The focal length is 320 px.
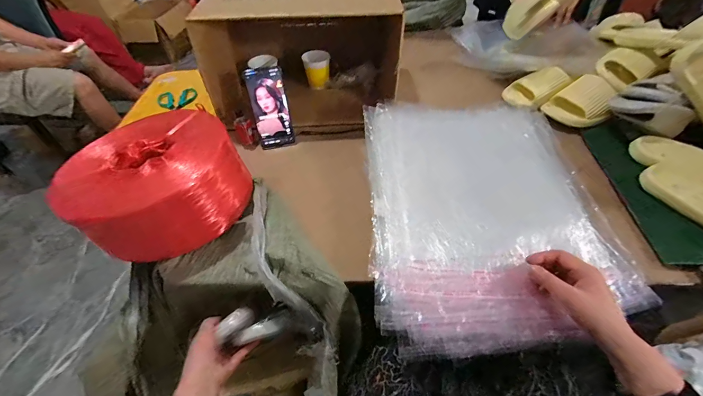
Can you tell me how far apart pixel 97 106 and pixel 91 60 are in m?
0.326

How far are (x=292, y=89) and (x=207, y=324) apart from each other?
616 millimetres

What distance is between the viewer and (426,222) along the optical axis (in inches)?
20.46

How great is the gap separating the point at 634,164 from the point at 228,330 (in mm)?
883

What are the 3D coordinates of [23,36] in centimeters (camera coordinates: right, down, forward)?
(-153.7, -75.8, 150.1)

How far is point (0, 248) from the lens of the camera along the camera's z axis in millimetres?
1417

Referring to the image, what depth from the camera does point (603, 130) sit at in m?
0.715

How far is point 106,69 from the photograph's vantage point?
1.845m

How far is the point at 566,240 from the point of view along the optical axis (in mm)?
511

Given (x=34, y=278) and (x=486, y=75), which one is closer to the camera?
(x=486, y=75)

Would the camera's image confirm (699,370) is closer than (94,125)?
Yes

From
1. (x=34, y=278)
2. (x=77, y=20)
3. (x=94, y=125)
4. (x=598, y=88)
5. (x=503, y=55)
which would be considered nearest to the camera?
(x=598, y=88)

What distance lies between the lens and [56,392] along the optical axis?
3.126 ft

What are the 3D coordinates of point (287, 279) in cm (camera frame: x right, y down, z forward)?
(-10.0, 12.7, 49.9)

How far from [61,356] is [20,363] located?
0.165m

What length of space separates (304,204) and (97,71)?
1919 mm

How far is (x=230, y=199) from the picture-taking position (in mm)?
589

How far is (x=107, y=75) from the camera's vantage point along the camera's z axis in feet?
6.079

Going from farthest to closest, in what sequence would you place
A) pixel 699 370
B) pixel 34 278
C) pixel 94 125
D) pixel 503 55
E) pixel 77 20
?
pixel 77 20 > pixel 94 125 > pixel 34 278 > pixel 503 55 > pixel 699 370

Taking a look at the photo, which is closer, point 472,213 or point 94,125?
point 472,213

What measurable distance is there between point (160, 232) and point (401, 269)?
41.0 centimetres

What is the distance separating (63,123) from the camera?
5.248 ft

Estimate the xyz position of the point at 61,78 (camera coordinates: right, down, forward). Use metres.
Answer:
(-1.355, -0.559, 1.494)
